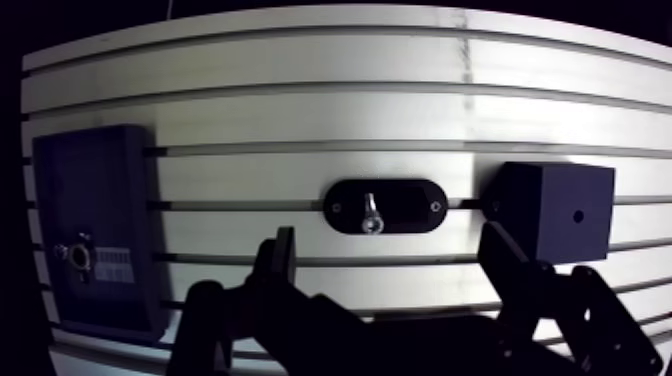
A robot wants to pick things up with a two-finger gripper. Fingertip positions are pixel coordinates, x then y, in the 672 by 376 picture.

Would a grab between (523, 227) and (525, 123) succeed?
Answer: No

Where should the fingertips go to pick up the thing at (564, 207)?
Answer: [[544, 261], [554, 153]]

